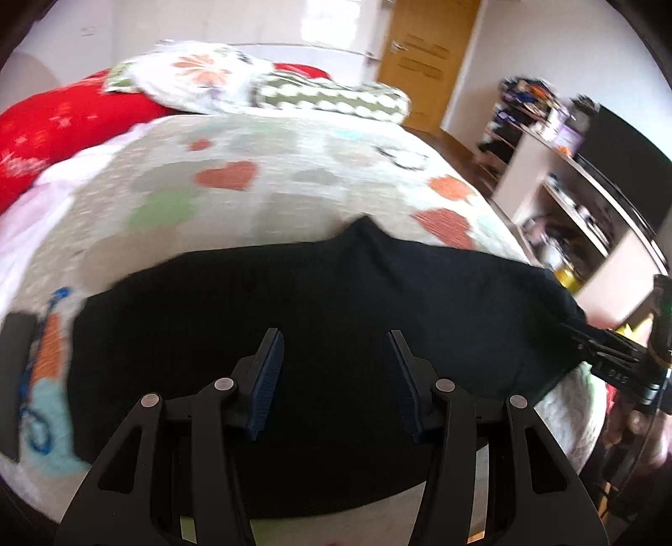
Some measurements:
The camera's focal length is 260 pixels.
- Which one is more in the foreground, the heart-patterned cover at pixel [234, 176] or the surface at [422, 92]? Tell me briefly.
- Going with the heart-patterned cover at pixel [234, 176].
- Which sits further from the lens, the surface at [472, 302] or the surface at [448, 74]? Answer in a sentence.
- The farther one is the surface at [448, 74].
